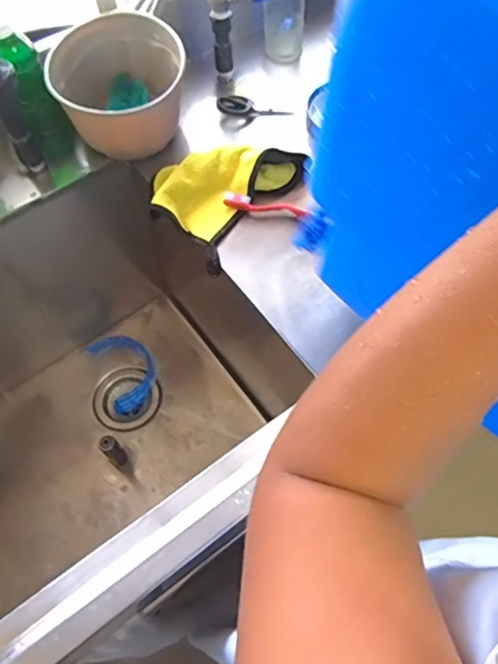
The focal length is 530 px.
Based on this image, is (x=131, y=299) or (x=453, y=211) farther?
(x=131, y=299)

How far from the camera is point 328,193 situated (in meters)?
0.44

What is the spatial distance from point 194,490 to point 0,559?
18.59 inches

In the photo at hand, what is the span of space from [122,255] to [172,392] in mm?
282

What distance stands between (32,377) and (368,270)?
69.5cm

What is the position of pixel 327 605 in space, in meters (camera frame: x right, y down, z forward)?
(0.027, 0.093, 0.182)

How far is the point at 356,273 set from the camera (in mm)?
480

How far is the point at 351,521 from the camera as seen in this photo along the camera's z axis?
212 millimetres

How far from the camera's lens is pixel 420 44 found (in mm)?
281

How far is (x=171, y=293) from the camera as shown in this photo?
3.344ft

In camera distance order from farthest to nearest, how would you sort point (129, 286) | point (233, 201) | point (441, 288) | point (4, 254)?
point (129, 286)
point (4, 254)
point (233, 201)
point (441, 288)

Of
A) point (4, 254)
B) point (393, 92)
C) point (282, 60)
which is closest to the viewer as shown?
point (393, 92)

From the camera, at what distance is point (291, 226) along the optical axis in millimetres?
673

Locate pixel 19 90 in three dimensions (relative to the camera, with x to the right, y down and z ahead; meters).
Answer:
(-0.275, -0.291, 0.652)

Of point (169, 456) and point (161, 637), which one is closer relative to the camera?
point (161, 637)

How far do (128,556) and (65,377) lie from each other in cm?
52.6

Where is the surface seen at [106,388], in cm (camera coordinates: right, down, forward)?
(-24.8, 9.9, 94.8)

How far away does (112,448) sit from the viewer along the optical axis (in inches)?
32.01

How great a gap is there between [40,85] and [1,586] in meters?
0.69

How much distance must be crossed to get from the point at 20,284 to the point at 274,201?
0.50 metres

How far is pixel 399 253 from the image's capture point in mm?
408

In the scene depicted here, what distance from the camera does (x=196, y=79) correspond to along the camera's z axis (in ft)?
2.73
